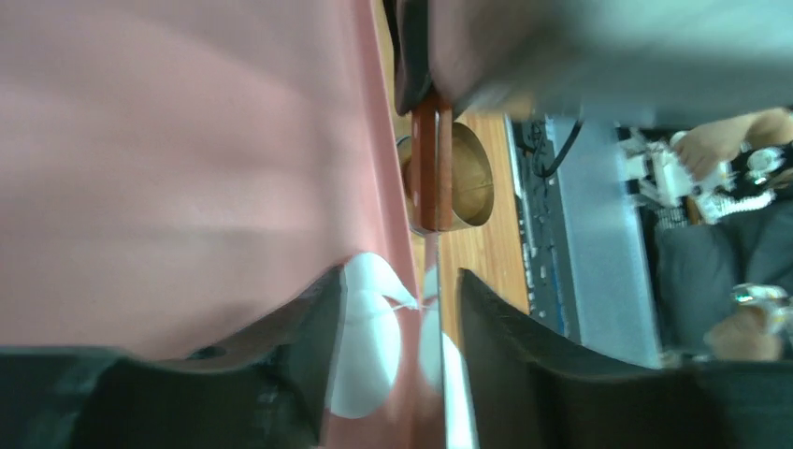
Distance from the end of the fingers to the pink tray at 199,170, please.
8.8 centimetres
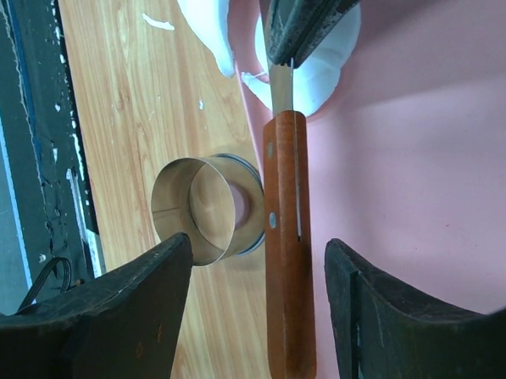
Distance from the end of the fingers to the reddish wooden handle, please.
1.4 centimetres
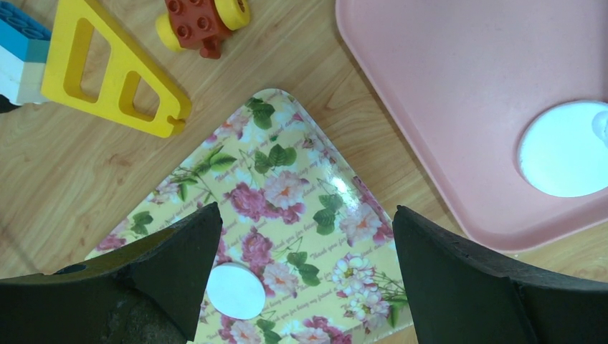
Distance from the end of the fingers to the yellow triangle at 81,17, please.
23.8 centimetres
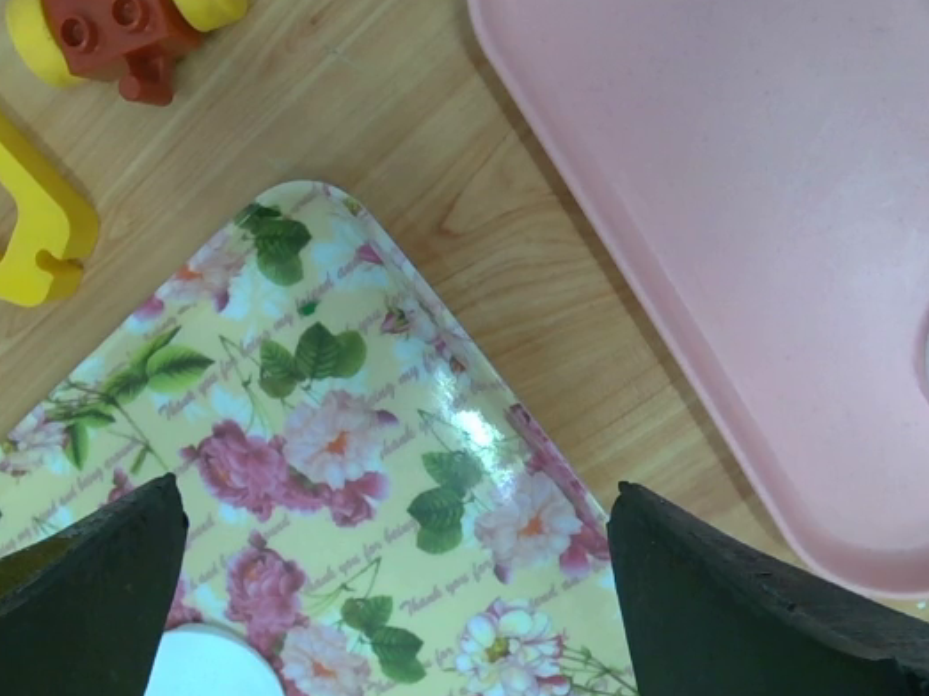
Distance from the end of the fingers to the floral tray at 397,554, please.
10.5 centimetres
